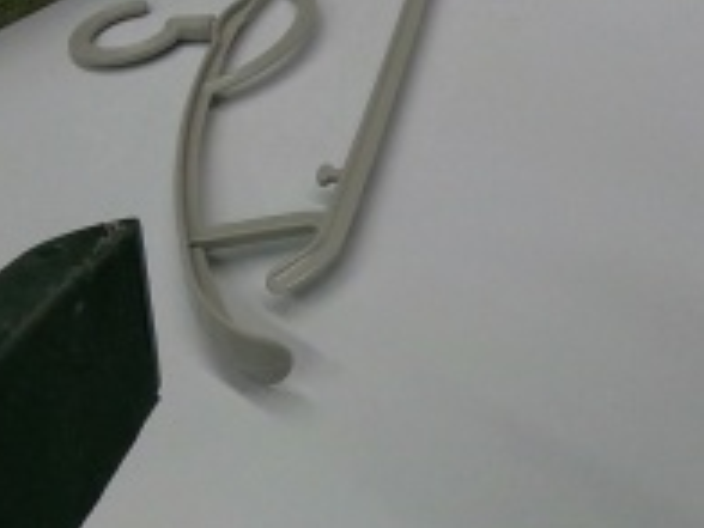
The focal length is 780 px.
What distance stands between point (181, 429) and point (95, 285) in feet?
0.60

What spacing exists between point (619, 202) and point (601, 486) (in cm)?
11.7

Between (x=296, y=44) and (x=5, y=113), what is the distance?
143 millimetres

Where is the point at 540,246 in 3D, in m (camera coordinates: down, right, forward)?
(-0.007, 0.070, 0.284)

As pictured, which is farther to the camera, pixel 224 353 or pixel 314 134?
pixel 314 134

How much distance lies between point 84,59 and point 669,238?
0.998ft

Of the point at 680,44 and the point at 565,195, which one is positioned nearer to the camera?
the point at 565,195

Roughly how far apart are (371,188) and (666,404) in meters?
0.14

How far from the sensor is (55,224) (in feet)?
1.09

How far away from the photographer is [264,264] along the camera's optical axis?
0.30 meters

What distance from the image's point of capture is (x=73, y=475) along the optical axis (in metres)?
0.08

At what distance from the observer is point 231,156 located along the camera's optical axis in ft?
1.13

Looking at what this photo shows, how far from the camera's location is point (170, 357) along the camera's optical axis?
10.91 inches

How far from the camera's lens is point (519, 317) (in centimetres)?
26.3

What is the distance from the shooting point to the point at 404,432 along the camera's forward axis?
24.2cm

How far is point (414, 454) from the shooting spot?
23.7 centimetres

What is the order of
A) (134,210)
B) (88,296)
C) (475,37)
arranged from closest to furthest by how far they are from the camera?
1. (88,296)
2. (134,210)
3. (475,37)

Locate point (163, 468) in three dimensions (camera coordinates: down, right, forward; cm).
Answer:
(6.1, -5.5, 24.9)

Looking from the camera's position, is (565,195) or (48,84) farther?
(48,84)

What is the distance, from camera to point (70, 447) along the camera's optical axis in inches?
3.17

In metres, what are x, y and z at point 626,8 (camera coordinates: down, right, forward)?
(-0.131, 0.142, 0.379)

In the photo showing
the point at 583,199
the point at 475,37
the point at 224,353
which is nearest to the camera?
the point at 224,353
